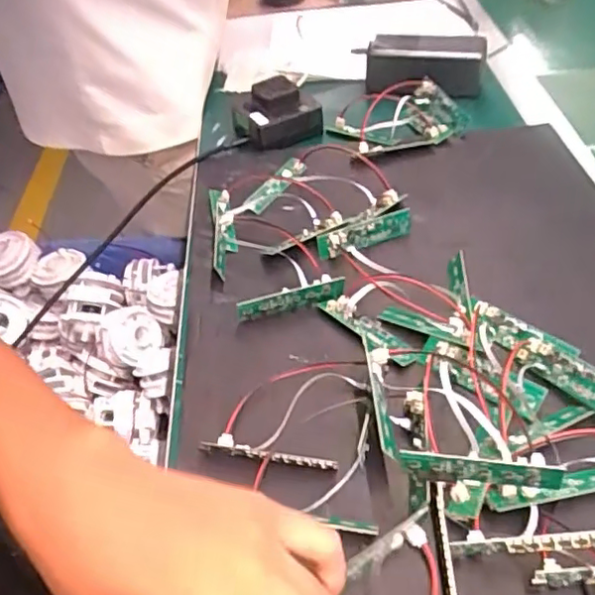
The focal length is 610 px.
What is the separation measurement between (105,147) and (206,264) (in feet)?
0.831

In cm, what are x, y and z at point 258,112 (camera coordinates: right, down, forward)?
(-3.8, -17.8, 58.4)

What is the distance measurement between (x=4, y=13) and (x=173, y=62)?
0.176 m

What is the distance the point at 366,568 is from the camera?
31.8 centimetres

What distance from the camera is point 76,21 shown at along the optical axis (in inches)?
22.62

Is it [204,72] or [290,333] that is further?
[204,72]

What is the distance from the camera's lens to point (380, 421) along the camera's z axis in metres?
0.349

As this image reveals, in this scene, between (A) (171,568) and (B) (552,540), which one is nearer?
(A) (171,568)

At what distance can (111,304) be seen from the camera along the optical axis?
0.734 metres

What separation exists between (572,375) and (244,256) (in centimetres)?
26.0

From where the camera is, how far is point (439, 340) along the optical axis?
0.408 metres

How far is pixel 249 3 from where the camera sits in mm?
793

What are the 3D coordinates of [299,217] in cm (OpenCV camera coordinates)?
(0.2, -7.1, 53.7)

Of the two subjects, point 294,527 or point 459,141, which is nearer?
point 294,527

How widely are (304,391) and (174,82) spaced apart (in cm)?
38.2

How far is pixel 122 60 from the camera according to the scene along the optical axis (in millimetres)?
594

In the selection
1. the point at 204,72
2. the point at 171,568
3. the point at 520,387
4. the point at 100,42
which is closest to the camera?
the point at 171,568

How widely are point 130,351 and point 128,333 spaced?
2.1 centimetres

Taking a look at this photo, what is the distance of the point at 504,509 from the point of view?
1.088ft

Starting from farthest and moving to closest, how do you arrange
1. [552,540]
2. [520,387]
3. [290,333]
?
[290,333] → [520,387] → [552,540]

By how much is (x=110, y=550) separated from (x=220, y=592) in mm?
47

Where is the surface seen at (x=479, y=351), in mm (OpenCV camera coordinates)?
(118, 35, 393)

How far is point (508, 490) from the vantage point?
0.332 m
